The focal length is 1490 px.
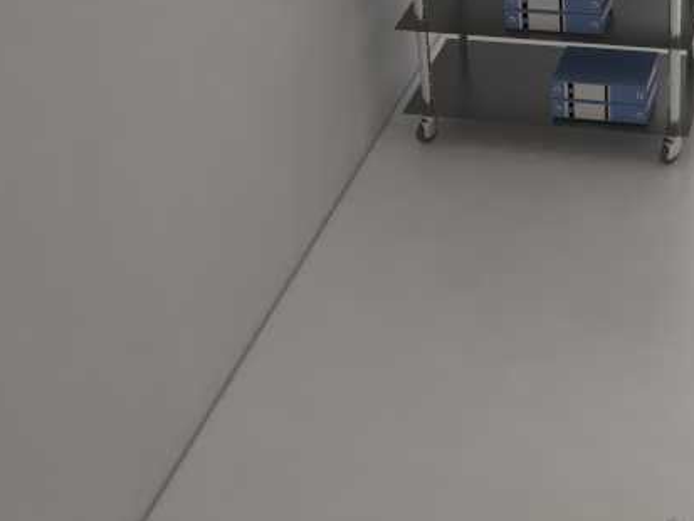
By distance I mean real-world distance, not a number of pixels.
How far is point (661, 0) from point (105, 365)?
236 cm

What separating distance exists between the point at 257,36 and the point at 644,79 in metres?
1.38

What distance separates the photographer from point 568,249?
4.56 m

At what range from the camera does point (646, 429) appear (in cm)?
387

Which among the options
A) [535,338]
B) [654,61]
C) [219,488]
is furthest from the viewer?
[654,61]

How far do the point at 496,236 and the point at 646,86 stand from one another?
0.71 meters

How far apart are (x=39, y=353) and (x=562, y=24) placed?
7.22 ft

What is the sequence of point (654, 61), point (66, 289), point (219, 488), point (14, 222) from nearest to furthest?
1. point (14, 222)
2. point (66, 289)
3. point (219, 488)
4. point (654, 61)

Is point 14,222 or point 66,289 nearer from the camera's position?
point 14,222

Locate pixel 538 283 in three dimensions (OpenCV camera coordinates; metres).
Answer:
(0.57, 0.07, 4.44)

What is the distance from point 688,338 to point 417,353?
2.51ft

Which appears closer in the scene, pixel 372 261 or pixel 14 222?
pixel 14 222

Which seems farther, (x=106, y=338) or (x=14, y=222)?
(x=106, y=338)

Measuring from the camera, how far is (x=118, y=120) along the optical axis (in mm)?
3474

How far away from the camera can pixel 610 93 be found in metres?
4.82

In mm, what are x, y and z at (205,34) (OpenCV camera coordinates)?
(-359, -579, 3852)

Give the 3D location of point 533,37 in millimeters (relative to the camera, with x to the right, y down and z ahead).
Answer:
(600, -719, 4757)

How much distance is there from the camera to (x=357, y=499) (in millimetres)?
3800

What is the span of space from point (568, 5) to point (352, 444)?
5.38 ft

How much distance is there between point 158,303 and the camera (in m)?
3.78

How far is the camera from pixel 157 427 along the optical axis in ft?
12.6

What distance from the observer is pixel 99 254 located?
3.47 metres

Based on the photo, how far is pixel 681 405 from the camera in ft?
12.9
